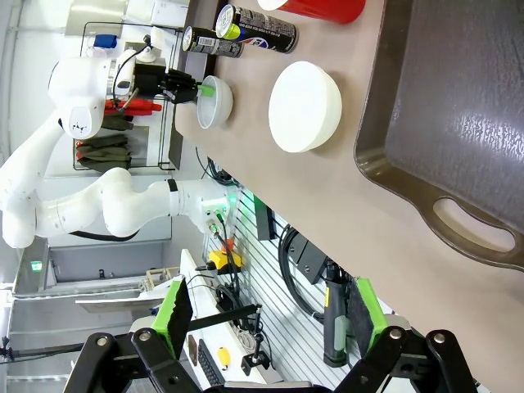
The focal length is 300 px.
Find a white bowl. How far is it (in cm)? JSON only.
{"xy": [214, 110], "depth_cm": 61.7}
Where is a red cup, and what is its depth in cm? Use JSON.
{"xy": [341, 11], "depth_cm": 28.8}
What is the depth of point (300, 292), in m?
0.663
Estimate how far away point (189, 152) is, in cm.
315.4
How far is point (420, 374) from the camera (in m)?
0.081
